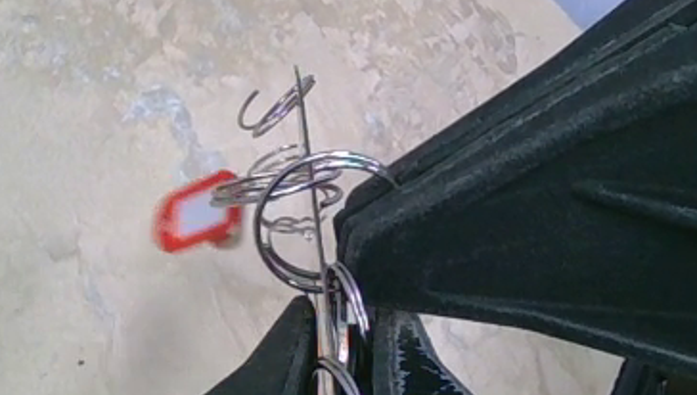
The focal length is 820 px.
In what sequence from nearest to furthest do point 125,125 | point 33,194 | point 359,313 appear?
point 359,313 → point 33,194 → point 125,125

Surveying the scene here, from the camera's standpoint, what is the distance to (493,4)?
58.0 centimetres

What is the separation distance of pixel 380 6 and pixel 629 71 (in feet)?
1.354

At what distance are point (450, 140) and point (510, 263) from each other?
0.020 metres

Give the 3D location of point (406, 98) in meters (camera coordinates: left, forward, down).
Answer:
(-0.035, 0.485, -0.059)

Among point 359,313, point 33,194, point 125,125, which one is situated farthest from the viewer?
point 125,125

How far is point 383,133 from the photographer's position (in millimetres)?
462

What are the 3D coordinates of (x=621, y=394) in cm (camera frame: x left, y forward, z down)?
(-15.8, 46.8, 11.3)

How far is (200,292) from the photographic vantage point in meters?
0.359

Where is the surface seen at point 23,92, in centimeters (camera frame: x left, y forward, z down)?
(13.7, 35.6, -4.4)

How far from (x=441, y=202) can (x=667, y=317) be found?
4.2 cm

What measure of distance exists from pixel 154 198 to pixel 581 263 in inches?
10.78

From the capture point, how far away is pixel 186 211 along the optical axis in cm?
37.3

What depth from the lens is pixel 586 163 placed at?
112mm

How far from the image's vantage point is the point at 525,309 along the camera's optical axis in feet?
0.403

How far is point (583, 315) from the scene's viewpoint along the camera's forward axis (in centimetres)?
12.4

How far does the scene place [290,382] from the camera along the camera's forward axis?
10.1 centimetres

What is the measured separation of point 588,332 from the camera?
0.122m

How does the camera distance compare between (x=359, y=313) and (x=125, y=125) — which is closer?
(x=359, y=313)

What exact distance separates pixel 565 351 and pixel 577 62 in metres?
0.372

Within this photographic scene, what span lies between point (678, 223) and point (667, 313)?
0.020 meters

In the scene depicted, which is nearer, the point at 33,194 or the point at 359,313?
the point at 359,313
